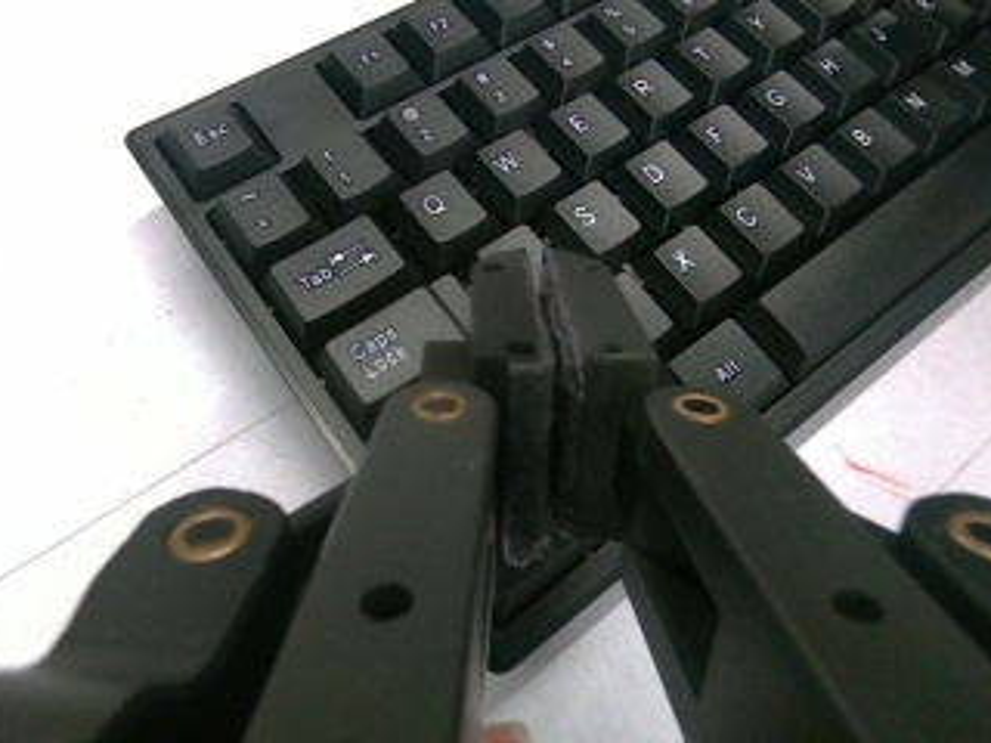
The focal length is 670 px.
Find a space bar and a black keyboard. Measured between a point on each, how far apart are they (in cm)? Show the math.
Space bar: at (822, 304), depth ~ 12.9 cm
Black keyboard: at (797, 156), depth ~ 14.3 cm
Gap across the image ~ 3.3 cm
Depth gap = 14.3 - 12.9 = 1.4 cm
Total distance = sqrt(gap across the image**2 + depth gap**2) = sqrt(3.3**2 + 1.4**2) = 3.6 cm
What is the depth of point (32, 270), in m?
0.143
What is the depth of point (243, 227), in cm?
12.6
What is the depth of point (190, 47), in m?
0.169
